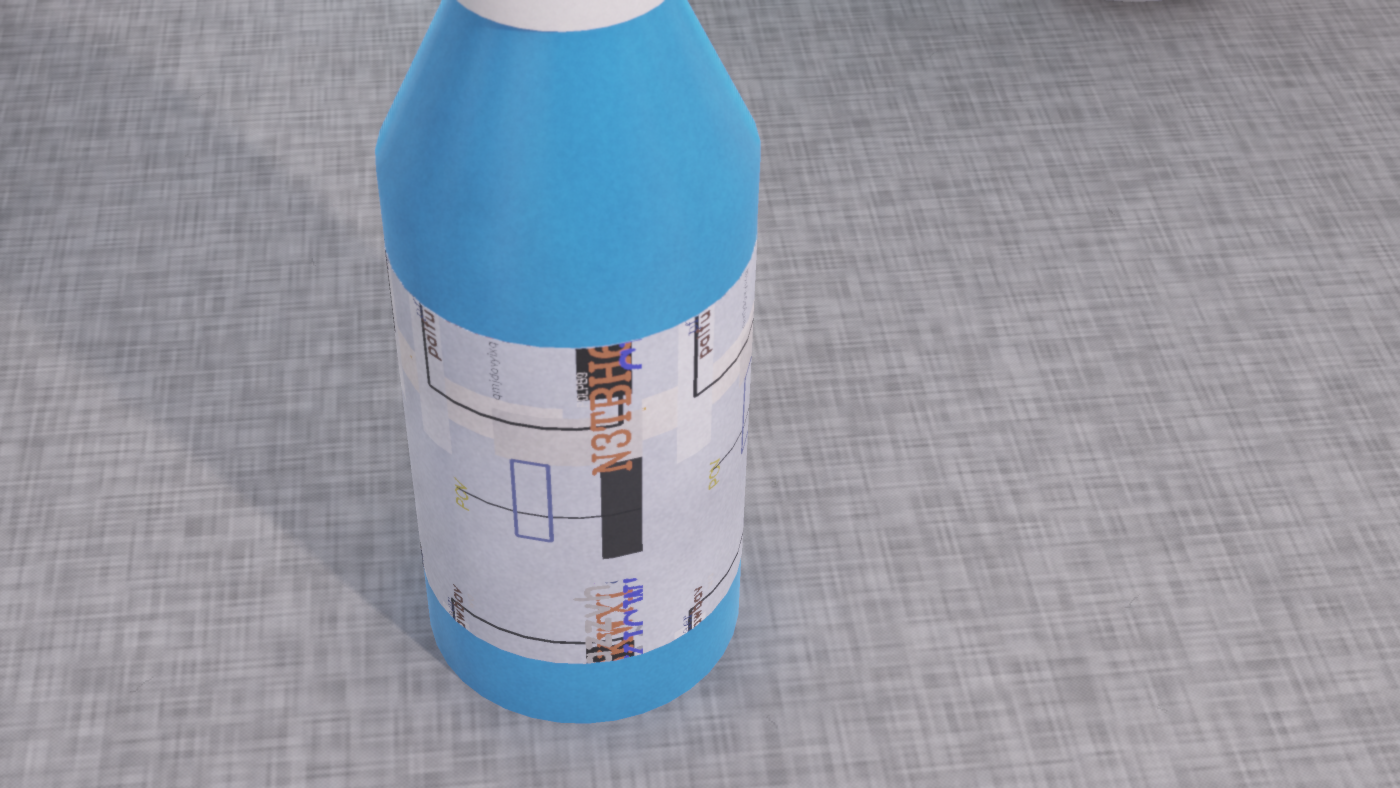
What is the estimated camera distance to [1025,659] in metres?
0.317

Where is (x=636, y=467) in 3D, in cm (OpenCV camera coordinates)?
(-0.9, 1.0, 26.9)

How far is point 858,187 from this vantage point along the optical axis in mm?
406

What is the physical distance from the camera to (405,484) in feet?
1.125

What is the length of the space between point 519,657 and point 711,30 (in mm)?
196

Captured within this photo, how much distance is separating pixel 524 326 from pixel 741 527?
0.228 ft

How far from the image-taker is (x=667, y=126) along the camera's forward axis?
0.793 ft

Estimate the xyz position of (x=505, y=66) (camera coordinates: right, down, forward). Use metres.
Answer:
(-0.023, -0.039, 0.236)

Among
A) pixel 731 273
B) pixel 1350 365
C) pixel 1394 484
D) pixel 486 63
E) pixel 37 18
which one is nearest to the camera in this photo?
pixel 486 63

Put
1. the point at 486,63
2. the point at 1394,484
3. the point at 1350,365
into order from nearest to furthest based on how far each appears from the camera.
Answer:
the point at 486,63 → the point at 1394,484 → the point at 1350,365

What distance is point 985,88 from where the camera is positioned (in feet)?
1.421

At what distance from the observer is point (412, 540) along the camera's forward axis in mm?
334

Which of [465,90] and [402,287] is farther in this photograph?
[402,287]

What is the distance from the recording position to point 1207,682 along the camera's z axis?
0.315 m

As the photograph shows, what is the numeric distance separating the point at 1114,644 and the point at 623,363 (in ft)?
0.362

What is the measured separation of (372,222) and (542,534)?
0.138 metres

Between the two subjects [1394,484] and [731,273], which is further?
[1394,484]

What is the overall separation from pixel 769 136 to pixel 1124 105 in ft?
0.260

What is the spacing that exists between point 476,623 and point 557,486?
3.8cm

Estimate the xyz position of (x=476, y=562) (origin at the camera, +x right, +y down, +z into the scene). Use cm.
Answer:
(-3.3, 2.5, 28.7)

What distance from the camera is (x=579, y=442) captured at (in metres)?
0.263

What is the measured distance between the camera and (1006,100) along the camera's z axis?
430 mm

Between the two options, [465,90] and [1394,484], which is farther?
[1394,484]
